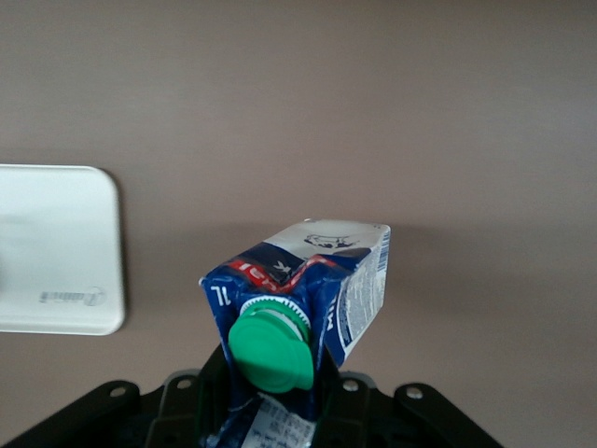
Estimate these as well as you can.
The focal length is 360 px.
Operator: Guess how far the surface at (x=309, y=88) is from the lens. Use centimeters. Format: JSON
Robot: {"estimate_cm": 41.9}
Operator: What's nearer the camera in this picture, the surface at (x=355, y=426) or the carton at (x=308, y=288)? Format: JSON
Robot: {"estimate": "surface at (x=355, y=426)"}
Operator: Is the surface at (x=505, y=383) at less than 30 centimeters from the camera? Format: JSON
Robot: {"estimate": false}
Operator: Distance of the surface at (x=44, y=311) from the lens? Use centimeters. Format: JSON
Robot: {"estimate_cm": 47.6}
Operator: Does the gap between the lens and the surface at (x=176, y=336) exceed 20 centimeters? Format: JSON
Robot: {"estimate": true}
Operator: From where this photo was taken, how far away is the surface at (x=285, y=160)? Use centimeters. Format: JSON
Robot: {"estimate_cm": 43.5}
